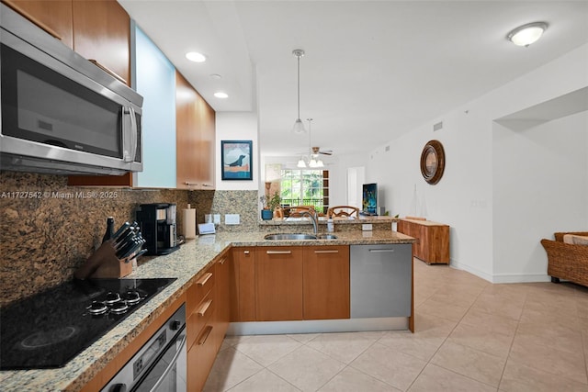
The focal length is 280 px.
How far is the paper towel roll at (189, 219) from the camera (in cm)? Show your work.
Endpoints: (188, 203), (189, 239)
Physical size ≈ 33.9 cm
Size in pixels = sqrt((189 - 188)^2 + (239 - 203)^2) = 36 px
Distance from the camera = focal length * physical size / size in pixels = 280 * 33.9 / 36 = 263.7 cm
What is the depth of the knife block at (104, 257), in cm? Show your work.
Endpoints: (76, 269), (133, 269)
Physical size ≈ 28.9 cm
Size in pixels = 133 - 76 = 57 px
Distance from the camera = focal length * physical size / size in pixels = 280 * 28.9 / 57 = 142.0 cm
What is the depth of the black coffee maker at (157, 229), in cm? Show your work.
Endpoints: (156, 203), (156, 255)
Physical size ≈ 37.1 cm
Size in pixels = 255 - 203 = 52 px
Distance from the camera = focal length * physical size / size in pixels = 280 * 37.1 / 52 = 199.8 cm
